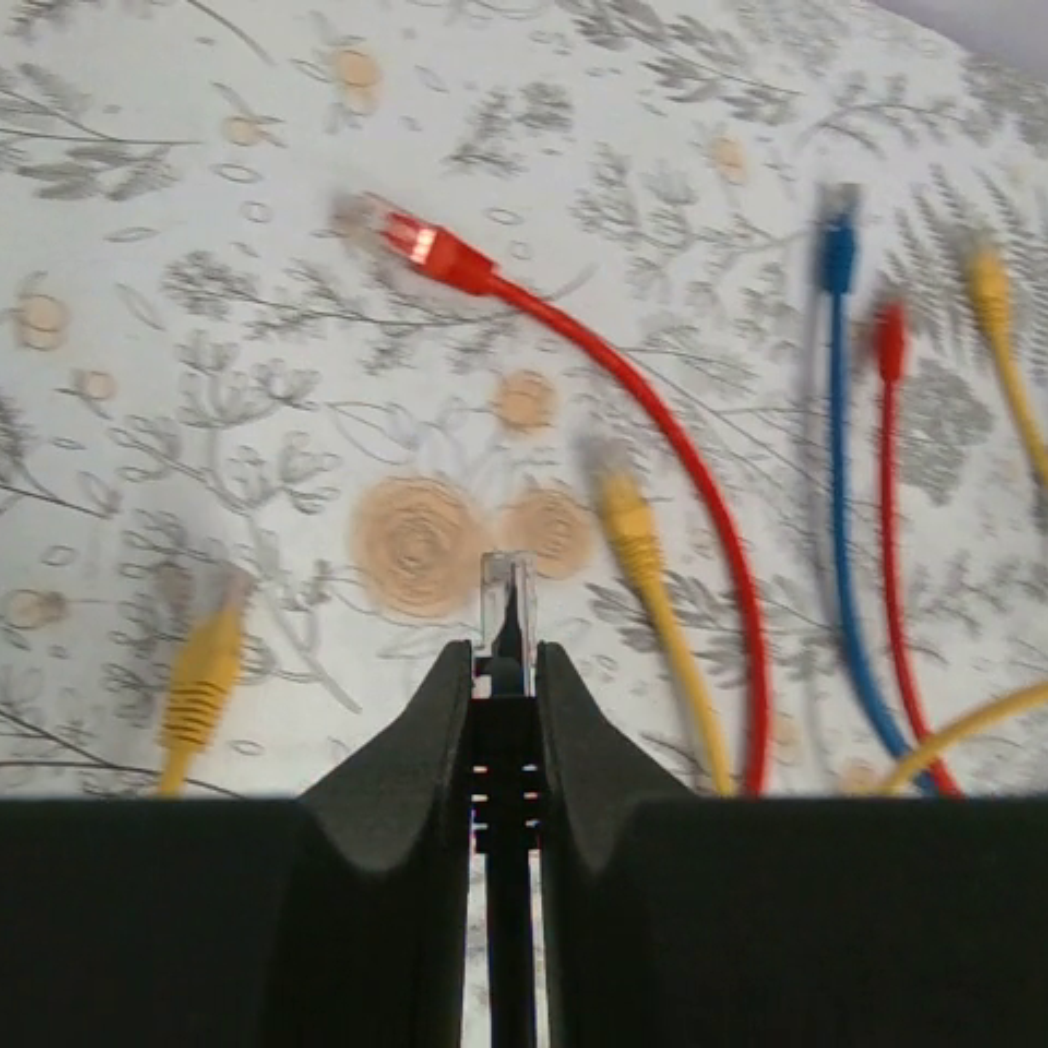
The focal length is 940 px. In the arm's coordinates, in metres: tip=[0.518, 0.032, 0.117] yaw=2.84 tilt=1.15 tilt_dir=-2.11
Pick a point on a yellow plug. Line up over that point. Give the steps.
Yellow plug: at (208, 664)
Where the gripper would land: (327, 686)
Offset right in the picture ≈ -0.031 m
Offset up in the picture ≈ 0.003 m
Picture right, in the arm's axes = (cos(yaw), sin(yaw)) = (cos(2.84), sin(2.84)) = (-0.955, 0.297)
Picture up, in the arm's axes = (-sin(yaw), cos(yaw)) = (-0.297, -0.955)
Move = offset right * picture right + offset up * picture up = -0.031 * (-0.955, 0.297) + 0.003 * (-0.297, -0.955) = (0.029, -0.012) m
Goal = tip + move = (0.518, 0.032) + (0.029, -0.012) = (0.547, 0.020) m
Length of the move = sqrt(0.029^2 + (-0.012)^2) = 0.031 m
Lined up before the move (within 0.02 m)? 0.031 >= 0.02, so no
